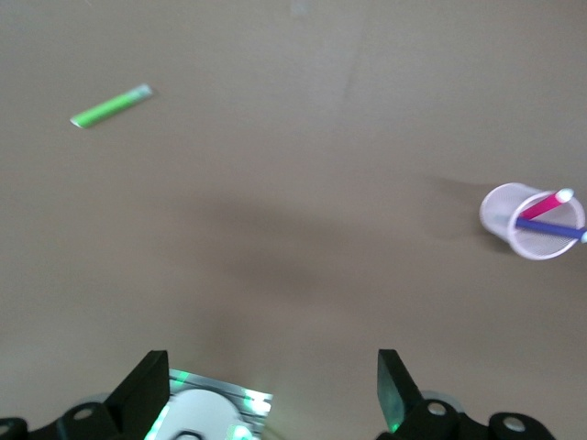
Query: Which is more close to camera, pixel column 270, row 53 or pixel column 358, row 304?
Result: pixel column 270, row 53
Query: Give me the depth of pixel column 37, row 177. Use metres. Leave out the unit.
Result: 0.582
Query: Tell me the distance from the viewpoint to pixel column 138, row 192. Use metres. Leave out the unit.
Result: 0.576
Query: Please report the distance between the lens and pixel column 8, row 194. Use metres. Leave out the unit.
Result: 0.593
